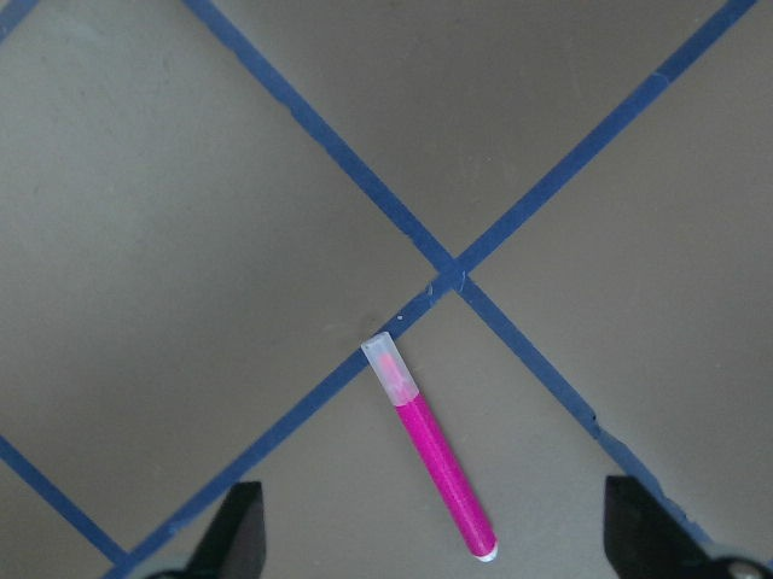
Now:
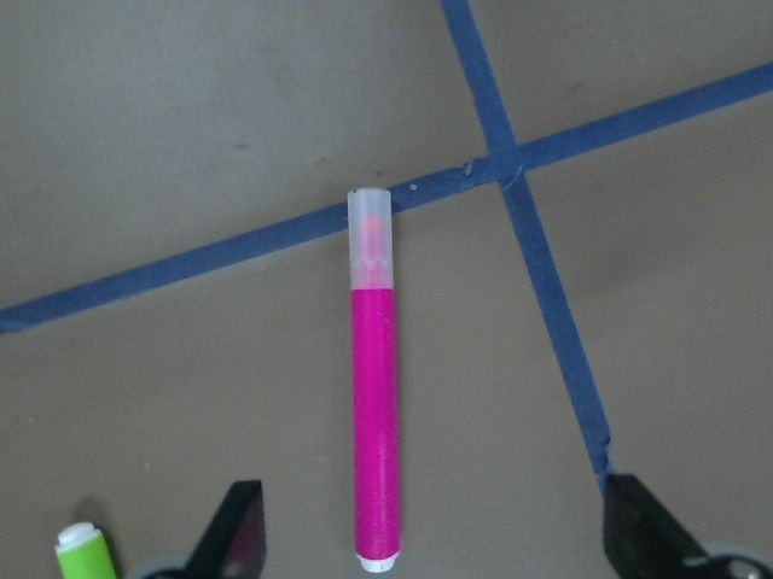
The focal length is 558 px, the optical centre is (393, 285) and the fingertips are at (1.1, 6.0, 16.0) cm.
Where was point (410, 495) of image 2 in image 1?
[487, 504]
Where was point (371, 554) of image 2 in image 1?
[482, 552]
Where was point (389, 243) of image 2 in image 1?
[403, 364]
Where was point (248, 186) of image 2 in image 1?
[290, 366]
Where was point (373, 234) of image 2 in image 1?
[391, 366]
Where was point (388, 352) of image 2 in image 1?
[437, 437]
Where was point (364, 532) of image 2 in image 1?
[471, 540]
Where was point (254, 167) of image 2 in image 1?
[287, 352]
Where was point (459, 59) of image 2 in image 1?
[389, 218]
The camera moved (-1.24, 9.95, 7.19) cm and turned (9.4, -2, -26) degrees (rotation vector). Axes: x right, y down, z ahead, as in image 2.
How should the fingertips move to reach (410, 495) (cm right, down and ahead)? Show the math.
Same point in image 1: (487, 504)
Lens distortion: small
Corrected for the turn = (487, 504) rotated by (-9.4, 2, 26) degrees = (378, 642)
Disparity in y = 642 − 495 = 147 px
Pixels from centre = 642 − 285 = 357 px
Depth = (focal length × move down − pixels from centre × move ahead) / disparity = (558 × 9.95 − 357 × 7.19) / 147 = (5552.1 − 2566.83) / 147 = 2985.27 / 147 = 20.3 cm
Right of the camera = (x − centre x) × depth / focal length = (410 − 393) × 20.3 / 558 = 0.6 cm
Down from the camera = (y − centre y) × depth / focal length = (495 − 285) × 20.3 / 558 = 7.6 cm
From the fingertips = (right, down, depth) − fingertips = (0.6, 7.6, 20.3) − (1.1, 6.0, 16.0) = (-0.5, 1.6, 4.3) cm
Between the fingers? no
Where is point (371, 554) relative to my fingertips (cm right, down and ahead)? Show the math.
Same point in image 1: (482, 552)
Lens distortion: small
Corrected for the turn = (482, 552) rotated by (-9.4, 2, 26) degrees = (350, 692)
Disparity in y = 692 − 554 = 138 px
Pixels from centre = 692 − 285 = 407 px
Depth = (focal length × move down − pixels from centre × move ahead) / disparity = (558 × 9.95 − 407 × 7.19) / 138 = (5552.1 − 2926.33) / 138 = 2625.77 / 138 = 19.0 cm
Right of the camera = (x − centre x) × depth / focal length = (371 − 393) × 19.0 / 558 = -0.7 cm
Down from the camera = (y − centre y) × depth / focal length = (554 − 285) × 19.0 / 558 = 9.2 cm
From the fingertips = (right, down, depth) − fingertips = (-0.7, 9.2, 19.0) − (1.1, 6.0, 16.0) = (-1.8, 3.2, 3.0) cm
Between the fingers? no
